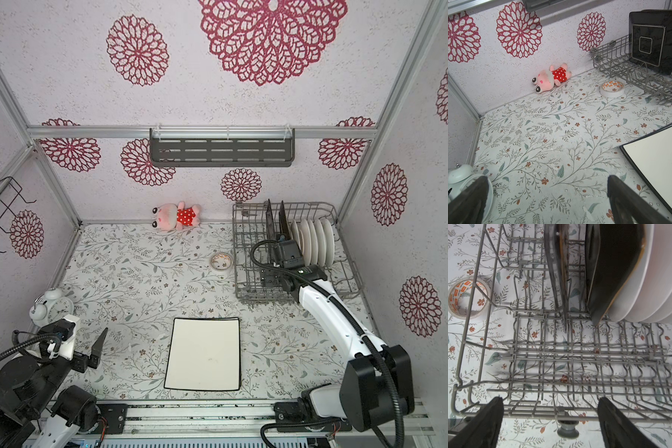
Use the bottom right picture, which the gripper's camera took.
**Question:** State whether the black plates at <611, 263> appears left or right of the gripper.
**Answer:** right

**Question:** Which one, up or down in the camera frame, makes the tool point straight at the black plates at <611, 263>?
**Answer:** up

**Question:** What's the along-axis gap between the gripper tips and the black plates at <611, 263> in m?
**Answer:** about 0.065m

